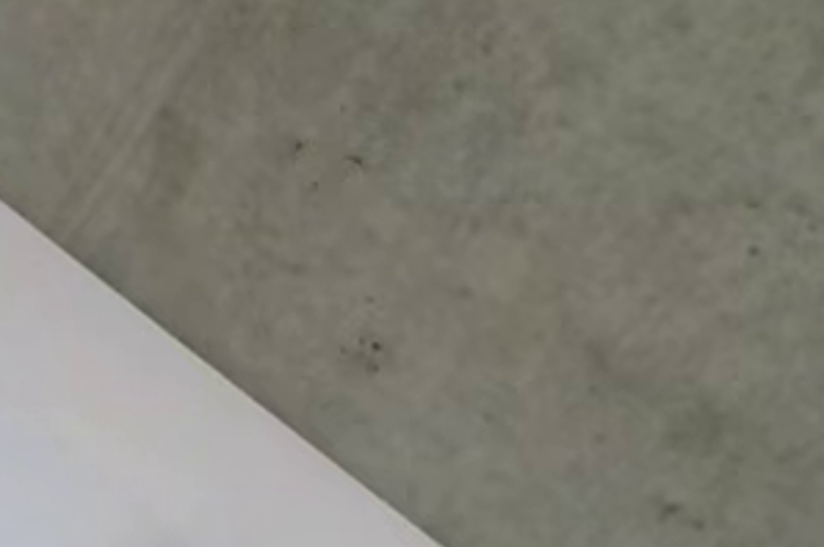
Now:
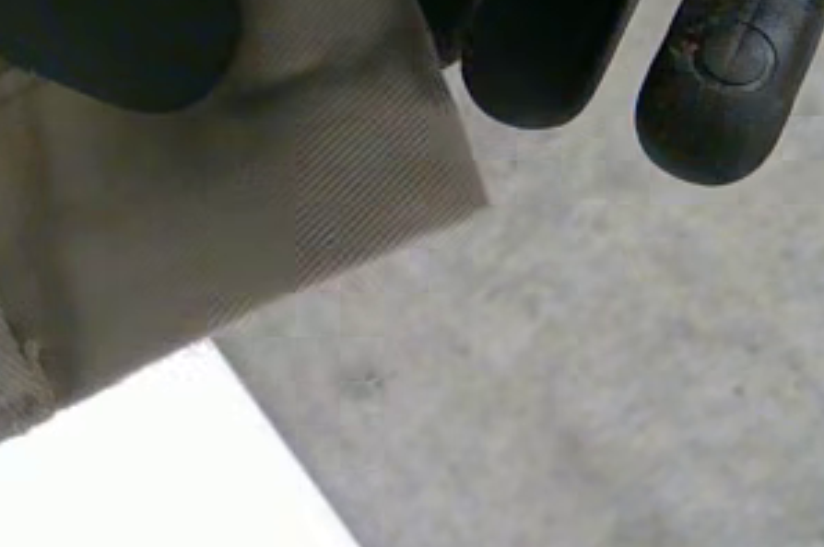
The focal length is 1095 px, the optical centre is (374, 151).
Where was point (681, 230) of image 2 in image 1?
[648, 104]
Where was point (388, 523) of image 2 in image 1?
[437, 492]
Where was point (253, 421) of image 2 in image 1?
[268, 428]
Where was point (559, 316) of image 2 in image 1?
[550, 228]
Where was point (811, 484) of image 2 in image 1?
out of view
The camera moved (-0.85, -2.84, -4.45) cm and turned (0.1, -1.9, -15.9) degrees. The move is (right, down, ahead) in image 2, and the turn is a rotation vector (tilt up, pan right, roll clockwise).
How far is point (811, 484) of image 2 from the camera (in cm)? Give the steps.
In image 1: out of view, so can't triangulate
Depth by eye ~ 65.5 cm
